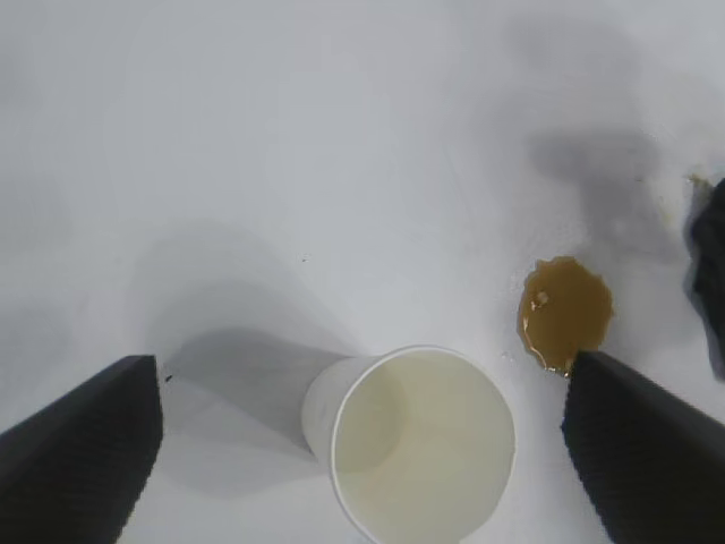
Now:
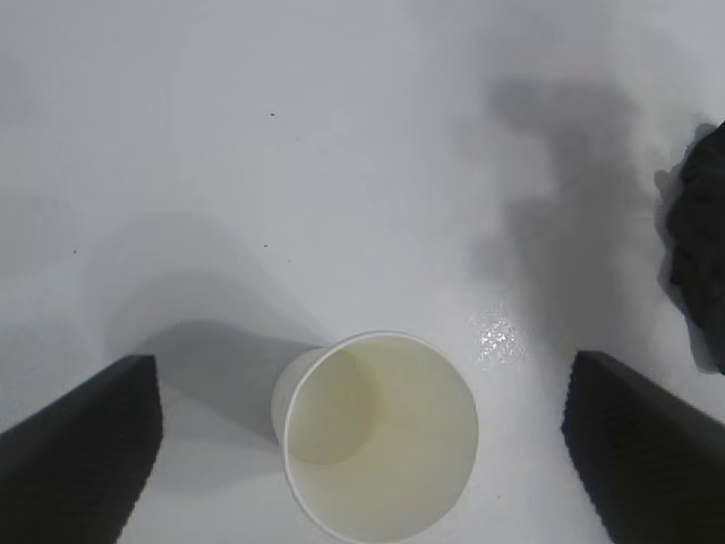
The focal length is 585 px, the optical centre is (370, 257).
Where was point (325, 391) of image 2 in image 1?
[355, 398]
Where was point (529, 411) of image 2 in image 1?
[553, 419]
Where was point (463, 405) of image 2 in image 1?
[500, 416]
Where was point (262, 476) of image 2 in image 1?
[293, 482]
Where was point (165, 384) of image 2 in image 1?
[200, 391]
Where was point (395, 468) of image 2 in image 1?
[427, 477]
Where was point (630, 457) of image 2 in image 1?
on the gripper
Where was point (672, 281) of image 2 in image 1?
[695, 290]
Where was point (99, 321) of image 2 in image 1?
[135, 328]
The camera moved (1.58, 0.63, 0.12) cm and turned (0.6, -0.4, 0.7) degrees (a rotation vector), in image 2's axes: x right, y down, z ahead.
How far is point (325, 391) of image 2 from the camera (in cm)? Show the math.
Match in image 1: (355, 398)
Lens distortion: small
With the camera's turn undone = (355, 398) rotated by (-0.6, 0.4, -0.7) degrees = (361, 405)
Disparity in x = 361 - 325 = 36 px
Pixels from centre = 361 - 370 = -9 px
Depth = (focal length · move right - pixels from centre · move ahead) / disparity = (585 · 1.58 - (-9) · 0.12) / 36 = (924.3 - (-1.08)) / 36 = 925.38 / 36 = 25.7 cm
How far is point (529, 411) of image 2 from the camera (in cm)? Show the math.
Match in image 1: (553, 419)
Lens distortion: small
With the camera's turn undone = (553, 419) rotated by (-0.6, 0.4, -0.7) degrees = (560, 424)
Disparity in x = 560 - 529 = 31 px
Pixels from centre = 560 - 370 = 190 px
Depth = (focal length · move right - pixels from centre · move ahead) / disparity = (585 · 1.58 - 190 · 0.12) / 31 = (924.3 - 22.8) / 31 = 901.5 / 31 = 29.1 cm
